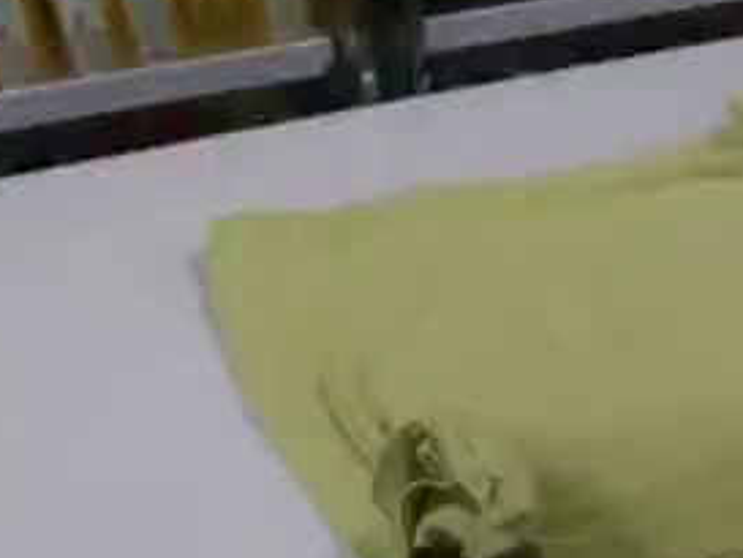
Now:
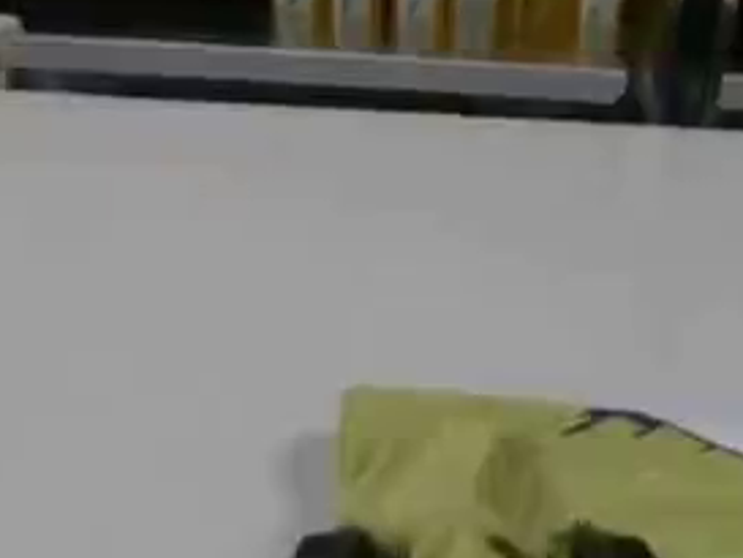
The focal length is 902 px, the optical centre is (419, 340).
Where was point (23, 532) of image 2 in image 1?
out of view
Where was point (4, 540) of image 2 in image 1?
out of view
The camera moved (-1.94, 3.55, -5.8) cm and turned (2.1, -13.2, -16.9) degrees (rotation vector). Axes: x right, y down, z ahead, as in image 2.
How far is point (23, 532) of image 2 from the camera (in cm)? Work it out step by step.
In image 1: out of view, so can't triangulate
Depth by eye ≈ 23.2 cm
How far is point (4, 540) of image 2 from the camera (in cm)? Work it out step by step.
In image 1: out of view, so can't triangulate
Depth by eye ≈ 23.0 cm
